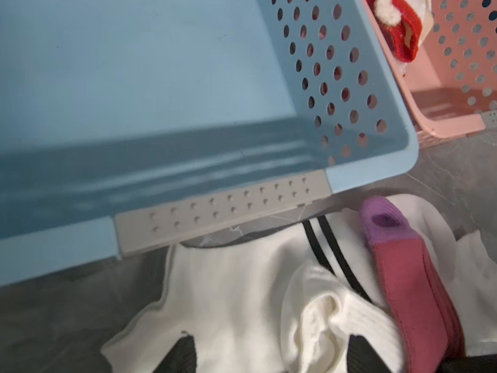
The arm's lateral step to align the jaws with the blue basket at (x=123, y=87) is ninety-eight millimetres left.
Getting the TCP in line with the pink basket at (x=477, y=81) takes two hundred thirteen millimetres right and forty-eight millimetres up.
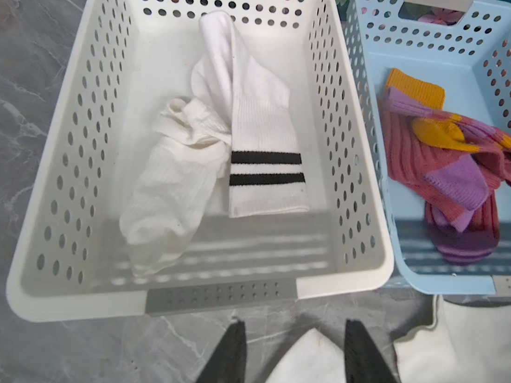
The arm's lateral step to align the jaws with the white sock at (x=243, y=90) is fifty millimetres left.
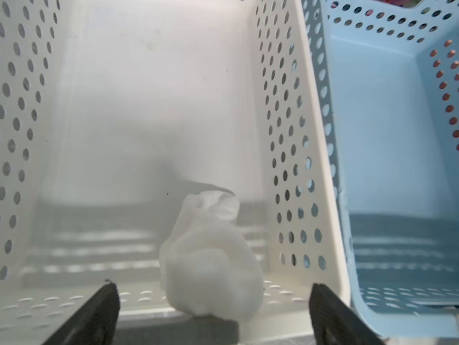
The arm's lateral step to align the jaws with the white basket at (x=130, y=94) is eighty-two millimetres left.
